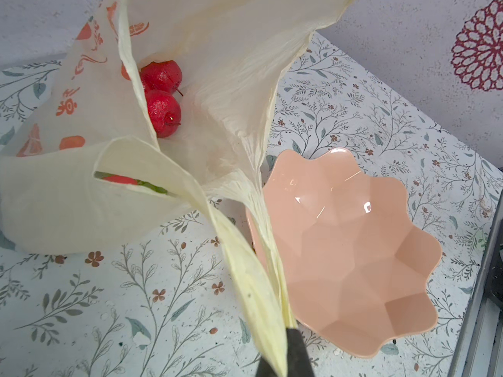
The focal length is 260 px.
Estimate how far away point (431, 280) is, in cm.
38.5
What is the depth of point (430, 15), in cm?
59.9
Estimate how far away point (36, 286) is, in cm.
25.2
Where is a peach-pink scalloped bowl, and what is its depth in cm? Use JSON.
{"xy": [360, 260], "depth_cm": 35.9}
